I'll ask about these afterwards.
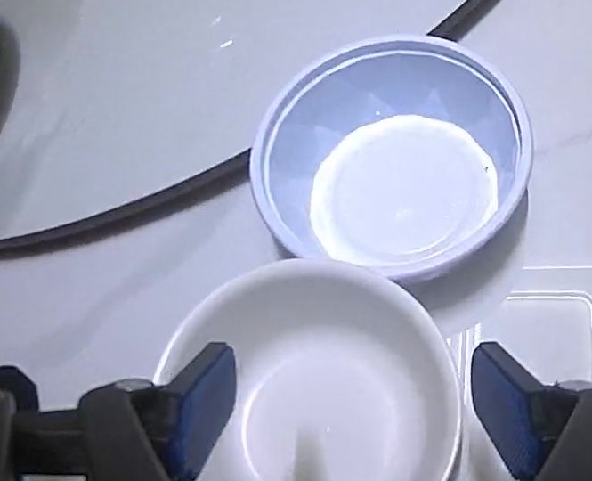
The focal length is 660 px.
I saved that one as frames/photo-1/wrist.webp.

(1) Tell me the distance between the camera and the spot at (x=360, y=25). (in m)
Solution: 0.332
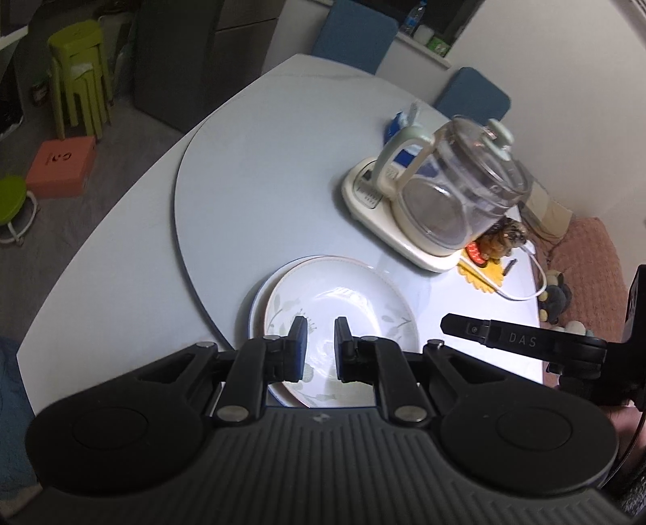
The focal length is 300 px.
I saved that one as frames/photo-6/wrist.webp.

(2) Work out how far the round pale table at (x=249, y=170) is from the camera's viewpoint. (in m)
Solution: 0.454
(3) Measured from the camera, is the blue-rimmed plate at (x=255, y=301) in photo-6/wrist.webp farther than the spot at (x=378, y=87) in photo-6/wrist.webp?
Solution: No.
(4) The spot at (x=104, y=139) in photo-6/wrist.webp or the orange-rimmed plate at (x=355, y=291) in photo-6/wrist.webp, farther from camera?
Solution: spot at (x=104, y=139) in photo-6/wrist.webp
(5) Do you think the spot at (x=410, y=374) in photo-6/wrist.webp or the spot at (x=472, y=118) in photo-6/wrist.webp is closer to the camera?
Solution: spot at (x=410, y=374) in photo-6/wrist.webp
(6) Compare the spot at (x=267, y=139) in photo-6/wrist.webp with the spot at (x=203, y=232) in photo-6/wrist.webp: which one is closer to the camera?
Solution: spot at (x=203, y=232) in photo-6/wrist.webp
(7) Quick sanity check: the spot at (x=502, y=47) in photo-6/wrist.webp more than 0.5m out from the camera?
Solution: Yes.
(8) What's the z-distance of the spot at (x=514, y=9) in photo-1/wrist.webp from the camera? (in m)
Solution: 0.330
